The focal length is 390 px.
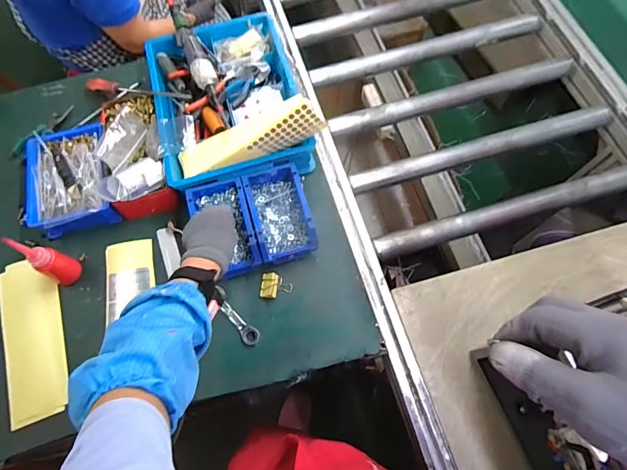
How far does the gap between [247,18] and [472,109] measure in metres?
1.251

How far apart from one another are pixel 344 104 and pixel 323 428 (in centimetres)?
112.7

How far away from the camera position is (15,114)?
0.854m

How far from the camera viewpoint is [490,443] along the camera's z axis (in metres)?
0.642

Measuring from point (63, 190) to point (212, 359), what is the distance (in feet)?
1.381

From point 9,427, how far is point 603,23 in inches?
58.74

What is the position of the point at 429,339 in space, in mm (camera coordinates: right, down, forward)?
(198, 180, 692)

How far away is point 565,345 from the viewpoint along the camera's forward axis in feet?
0.811

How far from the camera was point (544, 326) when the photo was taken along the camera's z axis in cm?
25.6

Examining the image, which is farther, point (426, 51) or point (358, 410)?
point (358, 410)

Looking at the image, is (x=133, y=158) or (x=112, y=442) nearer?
(x=112, y=442)

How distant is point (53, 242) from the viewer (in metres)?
0.749

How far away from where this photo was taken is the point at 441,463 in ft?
2.060

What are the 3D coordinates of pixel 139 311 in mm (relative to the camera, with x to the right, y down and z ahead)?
(-200, 88, 444)

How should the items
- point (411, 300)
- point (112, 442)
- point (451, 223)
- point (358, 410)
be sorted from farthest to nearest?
point (358, 410), point (451, 223), point (411, 300), point (112, 442)

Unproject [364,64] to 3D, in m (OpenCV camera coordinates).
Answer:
(0.123, -0.412, 0.950)

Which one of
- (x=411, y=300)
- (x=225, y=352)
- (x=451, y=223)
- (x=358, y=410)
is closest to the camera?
(x=225, y=352)

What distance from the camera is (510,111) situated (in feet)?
5.807

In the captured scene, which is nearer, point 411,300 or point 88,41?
point 411,300

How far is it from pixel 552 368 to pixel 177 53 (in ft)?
2.948

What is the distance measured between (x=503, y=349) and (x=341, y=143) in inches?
40.26

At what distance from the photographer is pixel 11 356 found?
25.40 inches

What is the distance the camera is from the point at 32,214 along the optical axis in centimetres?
67.9
